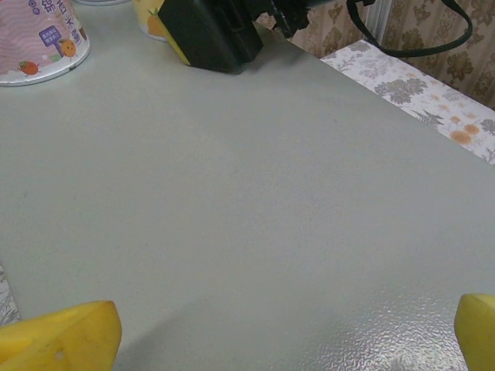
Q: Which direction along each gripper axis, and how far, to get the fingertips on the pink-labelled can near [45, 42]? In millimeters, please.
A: 149mm to the left, then 64mm up, then 158mm forward.
